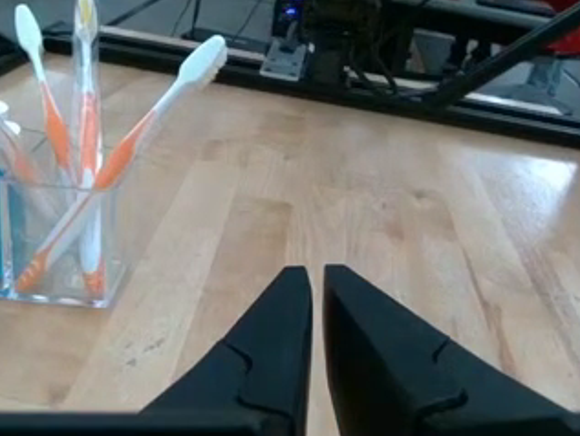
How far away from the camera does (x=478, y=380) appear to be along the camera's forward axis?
6.7 centimetres

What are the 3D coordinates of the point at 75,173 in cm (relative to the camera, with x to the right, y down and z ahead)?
(-12.2, -2.6, 33.0)

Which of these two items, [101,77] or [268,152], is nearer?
[268,152]

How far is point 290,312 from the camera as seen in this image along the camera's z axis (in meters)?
0.084

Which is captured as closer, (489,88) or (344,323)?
(344,323)

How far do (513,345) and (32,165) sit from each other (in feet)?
0.999

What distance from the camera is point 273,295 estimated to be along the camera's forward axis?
0.091 metres

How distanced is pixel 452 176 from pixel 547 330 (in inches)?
8.96

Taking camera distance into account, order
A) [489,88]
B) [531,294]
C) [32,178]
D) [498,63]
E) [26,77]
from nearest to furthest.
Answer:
[32,178] < [531,294] < [26,77] < [498,63] < [489,88]

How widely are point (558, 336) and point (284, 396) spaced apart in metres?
0.384

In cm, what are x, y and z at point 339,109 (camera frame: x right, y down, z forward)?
(5.9, -13.3, 72.1)

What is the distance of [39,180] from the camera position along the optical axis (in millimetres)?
313

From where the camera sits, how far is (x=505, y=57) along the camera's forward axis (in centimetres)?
70.0

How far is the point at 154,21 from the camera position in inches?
159.02

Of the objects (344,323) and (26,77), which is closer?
(344,323)

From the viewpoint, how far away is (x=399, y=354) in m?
0.072

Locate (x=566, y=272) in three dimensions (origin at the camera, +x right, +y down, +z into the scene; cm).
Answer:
(21.4, 4.1, 47.3)

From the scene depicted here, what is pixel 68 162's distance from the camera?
335mm

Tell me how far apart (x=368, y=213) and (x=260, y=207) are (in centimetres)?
9.3

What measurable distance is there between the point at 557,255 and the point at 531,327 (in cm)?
11.6

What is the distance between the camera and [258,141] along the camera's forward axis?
59.2 centimetres

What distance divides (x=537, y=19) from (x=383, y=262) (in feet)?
3.184

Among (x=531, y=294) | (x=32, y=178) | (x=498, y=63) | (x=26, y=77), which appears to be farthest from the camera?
(x=498, y=63)
